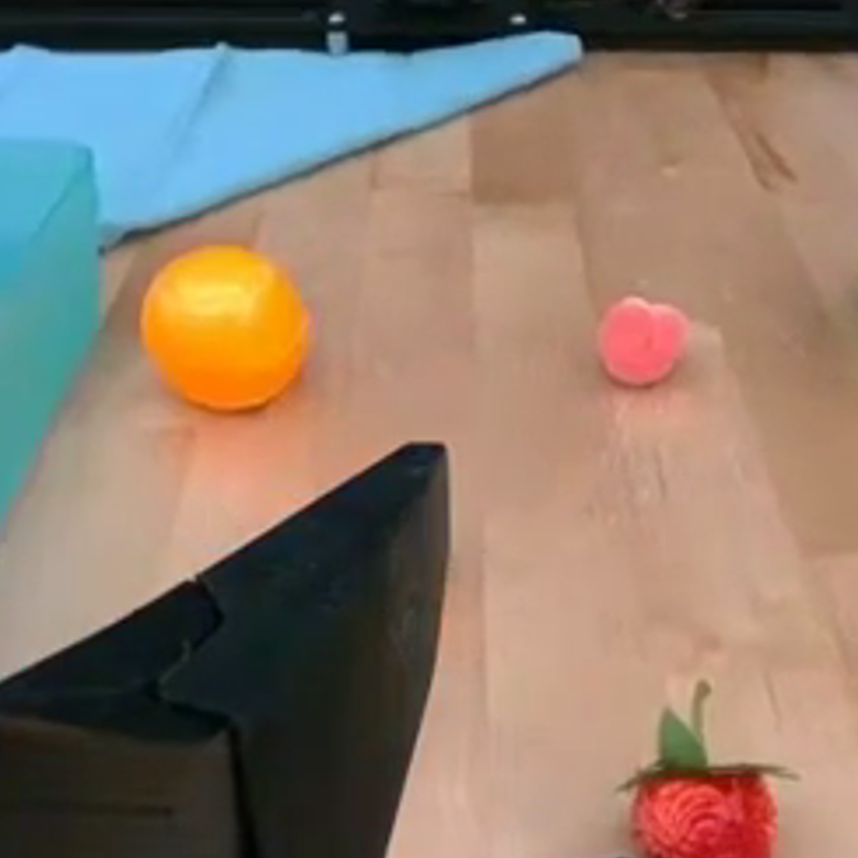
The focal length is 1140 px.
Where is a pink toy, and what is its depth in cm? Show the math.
Location: (646, 327)
Opposite edges: (599, 334), (681, 352)
Apparent size = √((681 − 599)² + (352 − 334)²) = 84 px
True size ≈ 3.0 cm
Distance = focal length × true size / apparent size = 1140 × 3.0 / 84 = 40.7 cm
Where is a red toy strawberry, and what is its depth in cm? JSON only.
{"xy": [702, 814], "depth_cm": 24.2}
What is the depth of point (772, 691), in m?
0.302
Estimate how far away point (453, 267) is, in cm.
47.9
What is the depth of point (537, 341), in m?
0.436
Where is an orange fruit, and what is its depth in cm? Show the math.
Location: (225, 316)
Opposite edges: (141, 327), (309, 327)
Apparent size = 309 − 141 = 168 px
True size ≈ 5.4 cm
Distance = focal length × true size / apparent size = 1140 × 5.4 / 168 = 36.6 cm
